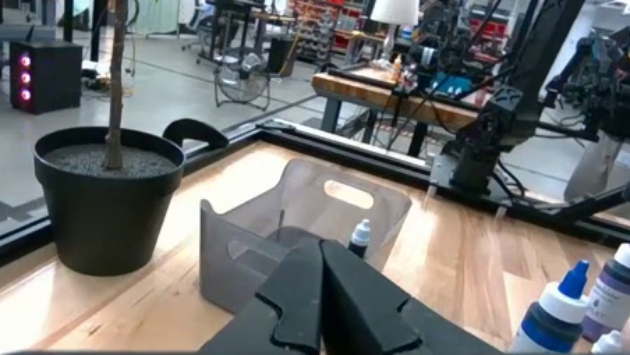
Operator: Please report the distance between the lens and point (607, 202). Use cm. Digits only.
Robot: 65
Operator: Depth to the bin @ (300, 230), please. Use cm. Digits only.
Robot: 53
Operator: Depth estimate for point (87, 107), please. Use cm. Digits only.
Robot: 314
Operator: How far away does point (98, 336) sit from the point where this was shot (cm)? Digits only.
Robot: 31
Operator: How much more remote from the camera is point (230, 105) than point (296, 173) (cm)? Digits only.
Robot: 312
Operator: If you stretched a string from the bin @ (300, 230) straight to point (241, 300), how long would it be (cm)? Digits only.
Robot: 18
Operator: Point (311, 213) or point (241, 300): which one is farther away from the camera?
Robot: point (311, 213)
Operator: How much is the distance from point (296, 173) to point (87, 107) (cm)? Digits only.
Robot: 313
